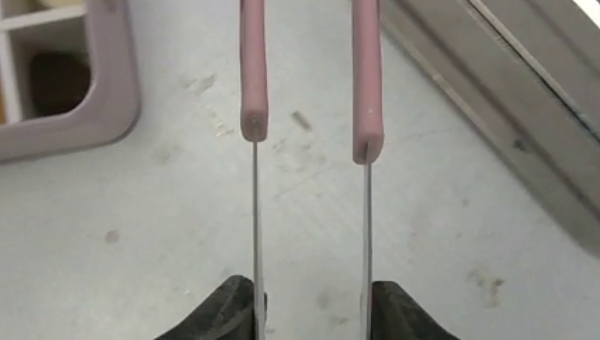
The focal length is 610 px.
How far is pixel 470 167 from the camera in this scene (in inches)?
11.87

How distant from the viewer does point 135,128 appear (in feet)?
1.020

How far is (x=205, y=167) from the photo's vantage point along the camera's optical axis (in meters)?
0.307

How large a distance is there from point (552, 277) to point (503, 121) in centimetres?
8.1

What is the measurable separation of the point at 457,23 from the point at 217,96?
126mm

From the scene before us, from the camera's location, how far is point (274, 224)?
11.89 inches

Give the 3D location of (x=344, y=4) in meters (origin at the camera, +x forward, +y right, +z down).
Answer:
(0.315, 0.023, -0.083)

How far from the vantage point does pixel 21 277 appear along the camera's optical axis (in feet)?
0.996

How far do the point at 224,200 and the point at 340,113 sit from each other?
7.2 centimetres

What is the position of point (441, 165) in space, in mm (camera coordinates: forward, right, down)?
(302, 71, -2)

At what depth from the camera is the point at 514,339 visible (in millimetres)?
290

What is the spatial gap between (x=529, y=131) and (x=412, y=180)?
0.207ft

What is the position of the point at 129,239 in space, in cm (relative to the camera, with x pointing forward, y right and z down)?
(30.4, -8.4, 3.5)

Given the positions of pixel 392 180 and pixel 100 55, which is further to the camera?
pixel 392 180

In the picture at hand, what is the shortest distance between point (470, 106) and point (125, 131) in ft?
0.565

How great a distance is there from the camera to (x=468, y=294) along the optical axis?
0.963 feet

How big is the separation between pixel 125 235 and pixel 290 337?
0.314 ft

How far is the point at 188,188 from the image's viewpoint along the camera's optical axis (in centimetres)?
30.6

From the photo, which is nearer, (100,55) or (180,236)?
(100,55)

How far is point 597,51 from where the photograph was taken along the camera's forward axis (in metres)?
0.306
